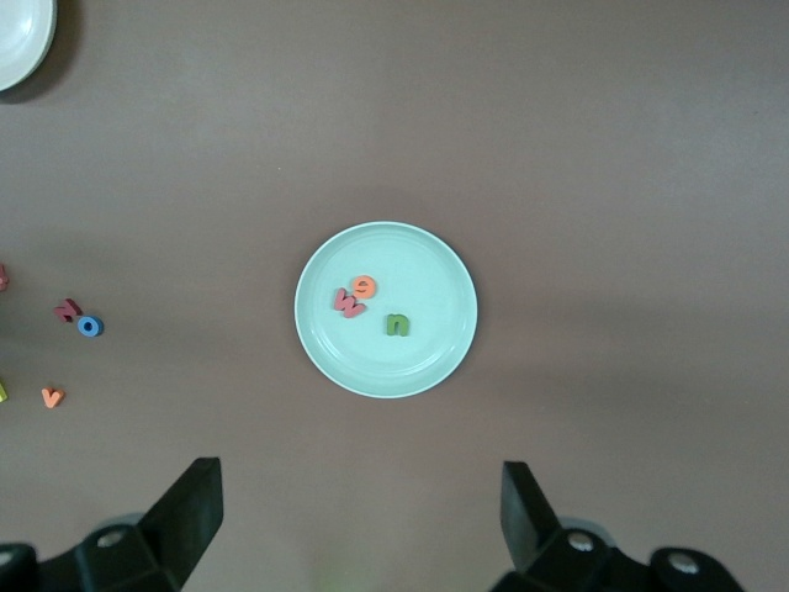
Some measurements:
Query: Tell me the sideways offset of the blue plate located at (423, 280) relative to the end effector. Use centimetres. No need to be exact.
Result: 4 right
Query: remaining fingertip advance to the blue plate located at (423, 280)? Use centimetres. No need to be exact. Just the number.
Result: 37
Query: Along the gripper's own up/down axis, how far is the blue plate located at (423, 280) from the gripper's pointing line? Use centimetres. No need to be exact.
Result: 4 up
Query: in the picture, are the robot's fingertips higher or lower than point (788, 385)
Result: lower
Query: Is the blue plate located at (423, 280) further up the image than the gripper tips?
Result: yes
